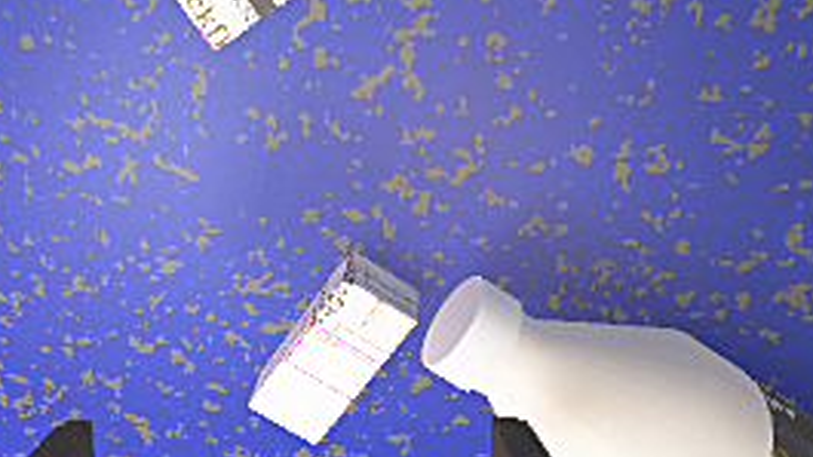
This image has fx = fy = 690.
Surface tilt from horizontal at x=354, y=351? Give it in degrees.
0
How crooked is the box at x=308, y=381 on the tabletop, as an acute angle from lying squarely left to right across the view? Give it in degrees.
56
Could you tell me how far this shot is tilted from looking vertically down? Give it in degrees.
25
